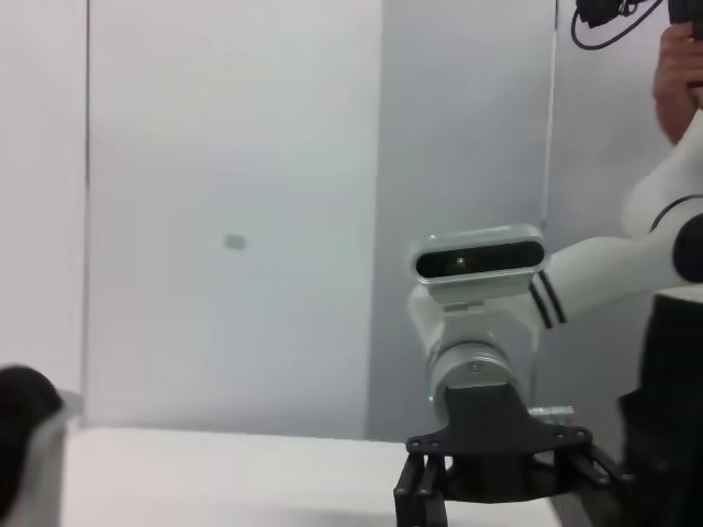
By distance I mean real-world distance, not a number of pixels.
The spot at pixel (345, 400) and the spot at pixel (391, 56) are 47.3 centimetres apart.
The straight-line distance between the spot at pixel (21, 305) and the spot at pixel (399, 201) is 49.0 centimetres.
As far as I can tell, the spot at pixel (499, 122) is 96.9 centimetres from the camera.
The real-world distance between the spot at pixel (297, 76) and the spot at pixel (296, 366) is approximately 38.2 centimetres.
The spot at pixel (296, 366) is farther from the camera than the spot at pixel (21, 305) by 14.6 centimetres.
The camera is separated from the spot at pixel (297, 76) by 87.0 centimetres.
